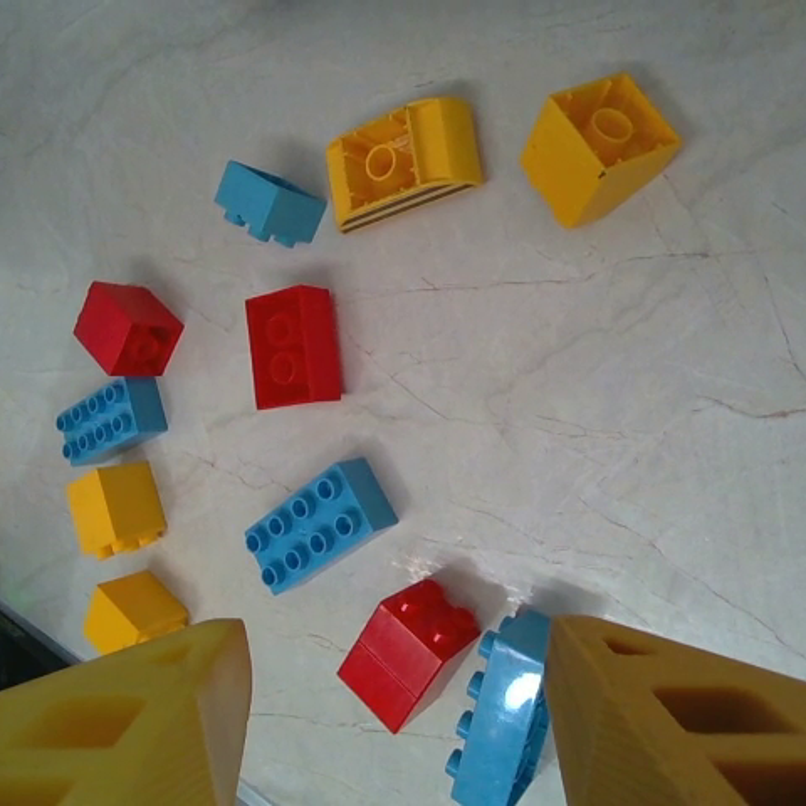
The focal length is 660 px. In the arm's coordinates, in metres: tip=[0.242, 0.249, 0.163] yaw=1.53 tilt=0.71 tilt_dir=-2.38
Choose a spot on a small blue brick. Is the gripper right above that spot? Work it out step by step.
Small blue brick: pixel (343, 507)
Going straight down, the gripper lands at: (632, 510)
Offset right in the picture: about -0.107 m
Offset up in the picture: about -0.004 m
Picture right, in the arm's axes = (cos(yaw), sin(yaw)) = (cos(1.53), sin(1.53)) = (0.041, 0.999)
Picture up, in the arm's axes = (-sin(yaw), cos(yaw)) = (-0.999, 0.041)
Move = offset right * picture right + offset up * picture up = -0.107 * (0.041, 0.999) + (-0.004) * (-0.999, 0.041) = (0.000, -0.107) m
Target = tip + move = (0.242, 0.249) + (0.000, -0.107) = (0.242, 0.142) m
Length of the move = sqrt(0.000^2 + (-0.107)^2) = 0.107 m
Lined up (within 0.02 m)? 0.107 >= 0.02, so no
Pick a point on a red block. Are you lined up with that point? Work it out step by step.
Red block: pixel (398, 667)
Going straight down, the gripper lands at: (632, 510)
Offset right in the picture: about -0.076 m
Offset up in the picture: about -0.058 m
Picture right, in the arm's axes = (cos(yaw), sin(yaw)) = (cos(1.53), sin(1.53)) = (0.041, 0.999)
Picture up, in the arm's axes = (-sin(yaw), cos(yaw)) = (-0.999, 0.041)
Move = offset right * picture right + offset up * picture up = -0.076 * (0.041, 0.999) + (-0.058) * (-0.999, 0.041) = (0.055, -0.078) m
Target = tip + move = (0.242, 0.249) + (0.055, -0.078) = (0.297, 0.171) m
Length of the move = sqrt(0.055^2 + (-0.078)^2) = 0.095 m
Lined up (within 0.02 m)? 0.095 >= 0.02, so no
